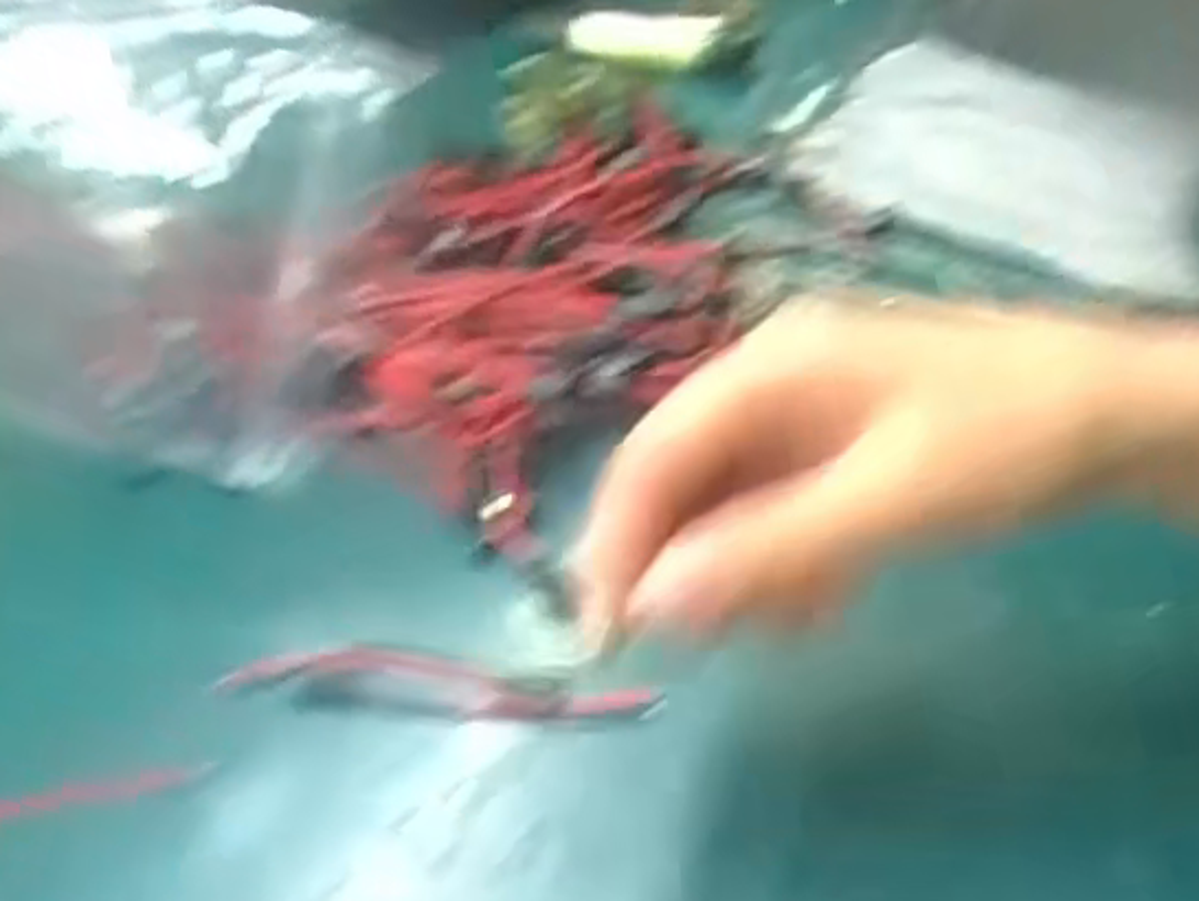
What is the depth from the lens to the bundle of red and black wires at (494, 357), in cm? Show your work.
Edges: (658, 112), (341, 441)
Physical size parallel to the image plane ≈ 17.2 cm
Size in the image = √((658 − 341)² + (441 − 112)²) = 457 px
Focal length ≈ 1270 px
Depth = focal length × physical size / size in the image = 1270 × 17.2 / 457 = 47.8 cm
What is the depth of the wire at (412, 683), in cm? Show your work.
Edges: (245, 665), (660, 704)
Physical size parallel to the image plane ≈ 11.7 cm
Size in the image = √((660 − 245)² + (704 − 665)²) = 417 px
Depth = focal length × physical size / size in the image = 1270 × 11.7 / 417 = 35.6 cm
